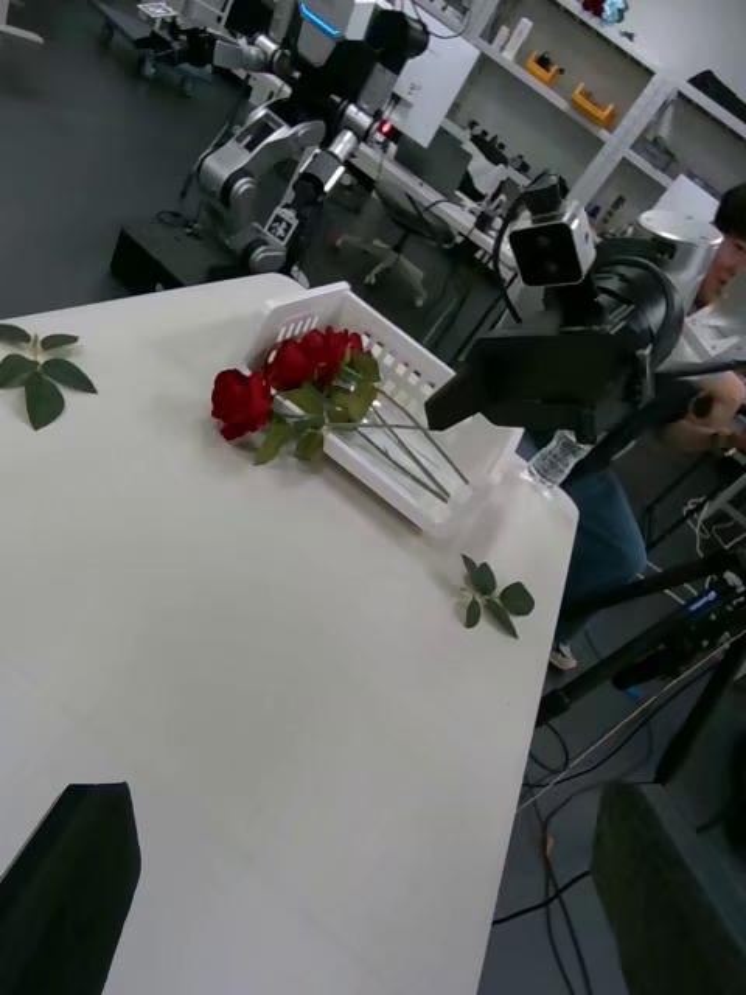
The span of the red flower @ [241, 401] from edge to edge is 6.4cm.
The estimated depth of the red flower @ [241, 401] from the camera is 68.1cm.
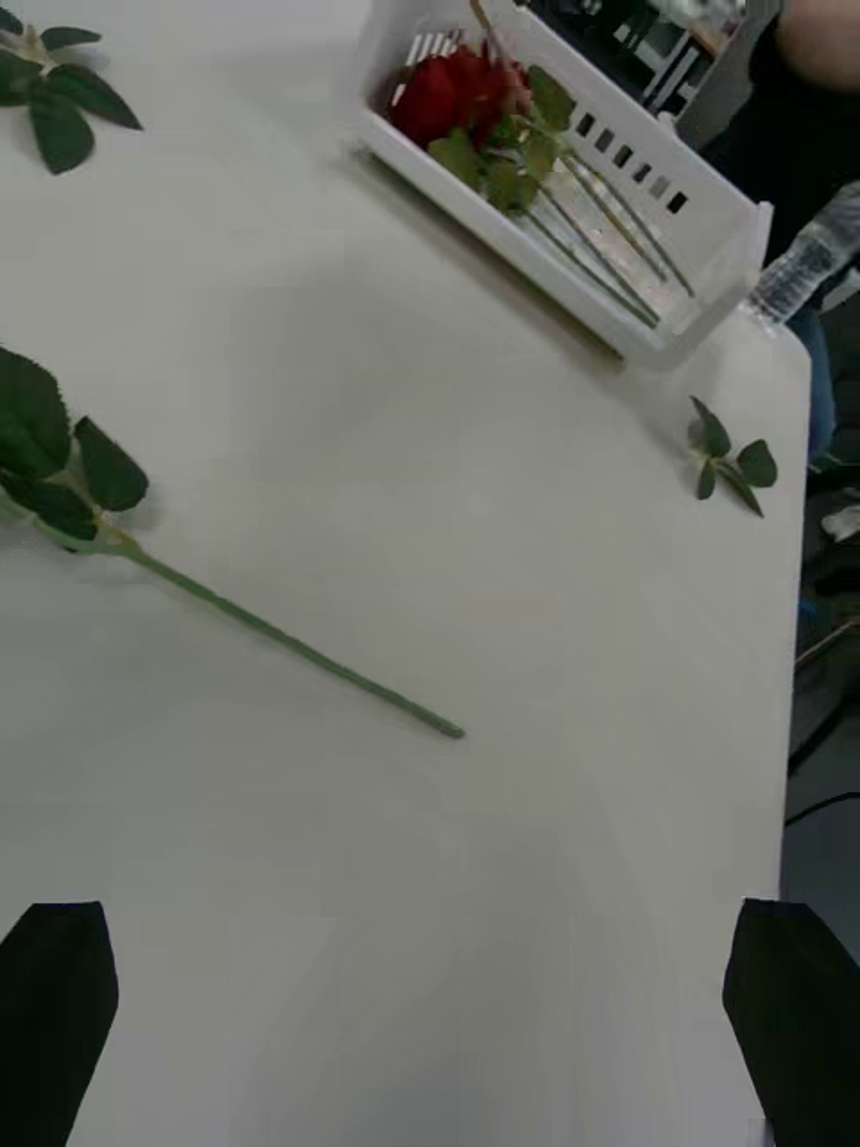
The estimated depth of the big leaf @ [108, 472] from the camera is 29.4cm.
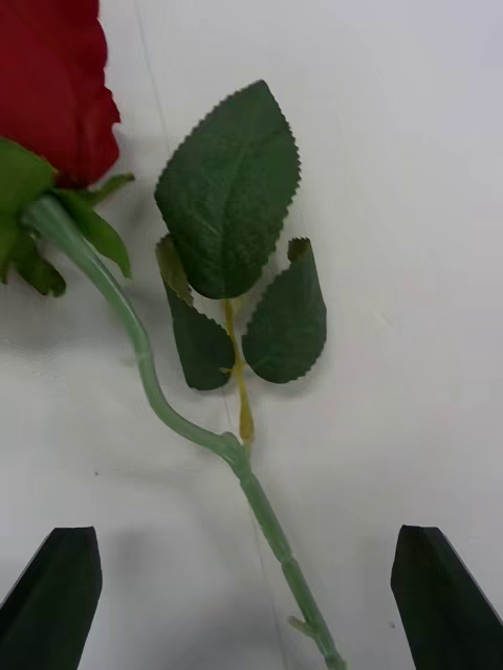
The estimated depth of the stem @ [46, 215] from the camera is 10.0cm.
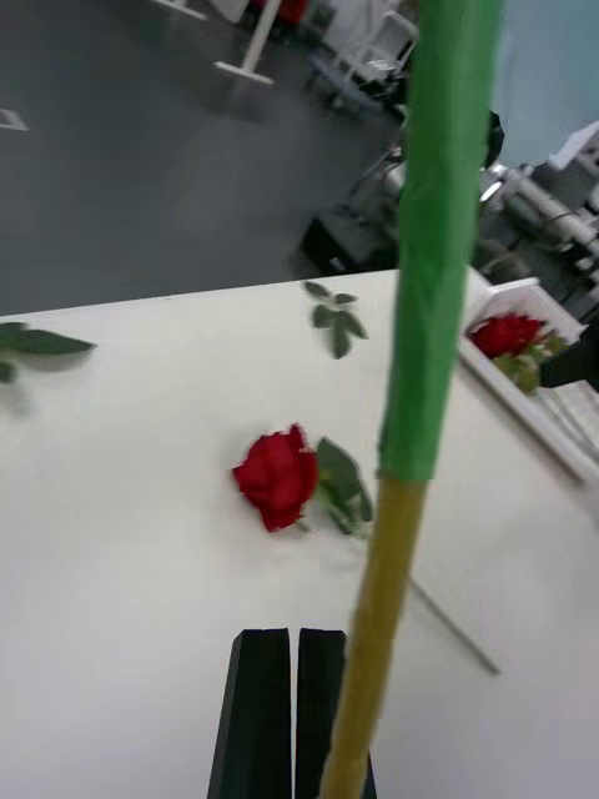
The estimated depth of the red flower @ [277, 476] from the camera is 40.9cm.
